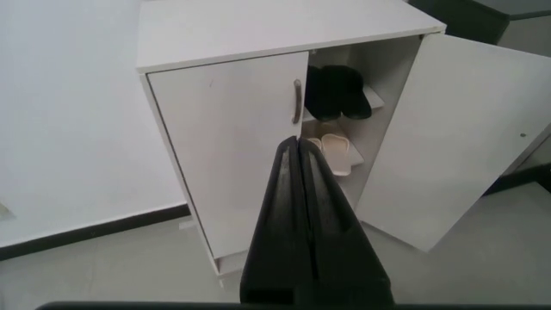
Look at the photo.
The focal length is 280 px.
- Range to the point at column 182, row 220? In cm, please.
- ~114.2 cm.
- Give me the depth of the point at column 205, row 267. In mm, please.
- ~1032 mm.
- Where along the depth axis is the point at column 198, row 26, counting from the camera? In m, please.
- ~0.477 m.
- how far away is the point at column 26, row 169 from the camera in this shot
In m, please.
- ~0.804 m.
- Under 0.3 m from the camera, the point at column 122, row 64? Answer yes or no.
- No.
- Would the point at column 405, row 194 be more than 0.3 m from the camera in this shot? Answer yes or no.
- Yes.
